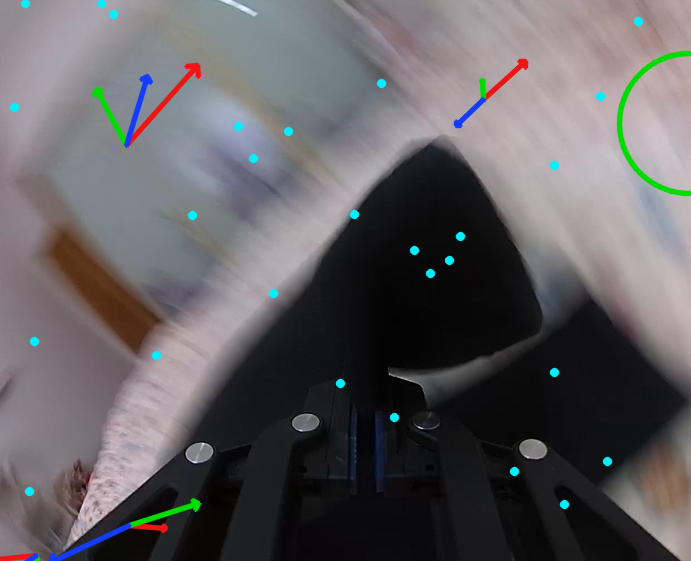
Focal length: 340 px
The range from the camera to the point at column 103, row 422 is 225 cm.
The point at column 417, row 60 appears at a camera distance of 159 cm.
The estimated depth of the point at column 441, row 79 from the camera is 85 cm.
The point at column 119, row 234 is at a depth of 211 cm.
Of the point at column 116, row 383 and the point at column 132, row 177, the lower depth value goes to the point at column 132, row 177.
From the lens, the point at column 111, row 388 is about 260 cm away.
